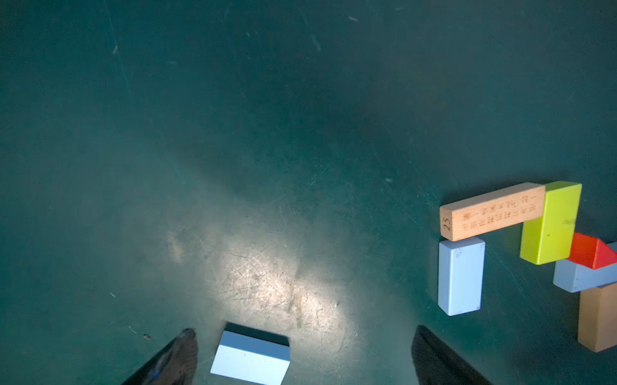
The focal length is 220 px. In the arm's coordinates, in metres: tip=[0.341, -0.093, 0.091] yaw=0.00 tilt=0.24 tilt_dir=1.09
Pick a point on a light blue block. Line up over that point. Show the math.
Light blue block: at (461, 254)
Where the gripper would land: (295, 242)
Error right in the image ~ 0.129 m
Error up in the image ~ -0.010 m
Image right, in the arm's axes = (cos(yaw), sin(yaw)) = (cos(0.00), sin(0.00)) = (1.000, 0.000)
Image up, in the arm's axes = (-sin(yaw), cos(yaw)) = (0.000, 1.000)
Move = error right * image right + error up * image up = 0.129 * (1.000, 0.000) + (-0.010) * (0.000, 1.000) = (0.129, -0.010) m
Goal = tip + move = (0.341, -0.093) + (0.129, -0.010) = (0.470, -0.103) m
Length of the move = sqrt(0.129**2 + (-0.010)**2) = 0.129 m
Lined up before the move (within 0.02 m)? 0.129 >= 0.02, so no
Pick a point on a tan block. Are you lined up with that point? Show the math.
Tan block: at (485, 213)
Where the gripper would land: (295, 242)
Error right in the image ~ 0.143 m
Error up in the image ~ 0.022 m
Image right, in the arm's axes = (cos(yaw), sin(yaw)) = (cos(0.00), sin(0.00)) = (1.000, 0.000)
Image up, in the arm's axes = (-sin(yaw), cos(yaw)) = (0.000, 1.000)
Move = error right * image right + error up * image up = 0.143 * (1.000, 0.000) + 0.022 * (0.000, 1.000) = (0.143, 0.022) m
Goal = tip + move = (0.341, -0.093) + (0.143, 0.022) = (0.484, -0.071) m
Length of the move = sqrt(0.143**2 + 0.022**2) = 0.145 m
Lined up (within 0.02 m)? 0.145 >= 0.02, so no
